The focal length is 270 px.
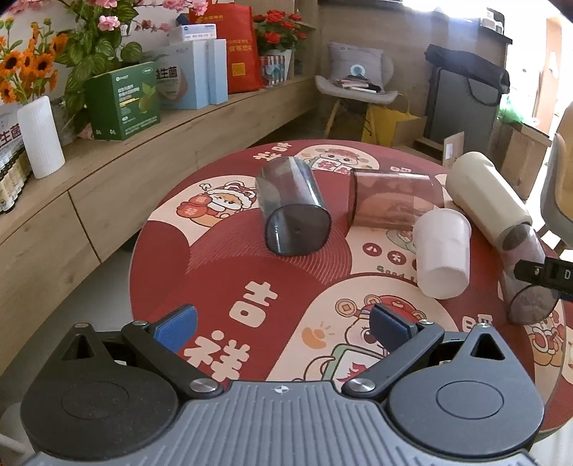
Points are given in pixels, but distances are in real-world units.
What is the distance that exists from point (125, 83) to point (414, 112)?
1.738 meters

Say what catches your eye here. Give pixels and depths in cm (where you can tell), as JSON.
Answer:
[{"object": "round red table", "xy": [222, 286], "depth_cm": 23.1}, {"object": "wooden sideboard", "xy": [143, 168], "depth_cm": 62.4}, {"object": "grey chair", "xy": [377, 98], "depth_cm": 119.9}, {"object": "white vase", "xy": [41, 138]}]

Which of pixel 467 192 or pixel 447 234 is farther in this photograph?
pixel 467 192

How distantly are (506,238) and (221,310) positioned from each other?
0.336m

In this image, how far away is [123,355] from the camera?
0.262 feet

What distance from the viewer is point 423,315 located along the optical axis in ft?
0.680

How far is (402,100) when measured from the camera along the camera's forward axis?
1494mm

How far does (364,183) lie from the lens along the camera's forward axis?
26.6 centimetres

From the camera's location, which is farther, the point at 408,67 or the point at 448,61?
the point at 408,67

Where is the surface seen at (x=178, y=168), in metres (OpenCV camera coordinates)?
(-0.320, -0.227, 0.756)

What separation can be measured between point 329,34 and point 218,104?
1.285 m

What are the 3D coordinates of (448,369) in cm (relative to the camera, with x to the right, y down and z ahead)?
(4.7, 3.6, 5.9)

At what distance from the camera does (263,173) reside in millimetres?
280

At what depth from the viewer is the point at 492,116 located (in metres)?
1.122

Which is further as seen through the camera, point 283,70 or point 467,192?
point 283,70

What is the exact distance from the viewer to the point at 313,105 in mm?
1734

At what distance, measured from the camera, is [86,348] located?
0.239ft

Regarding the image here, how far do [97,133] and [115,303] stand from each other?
0.532 metres
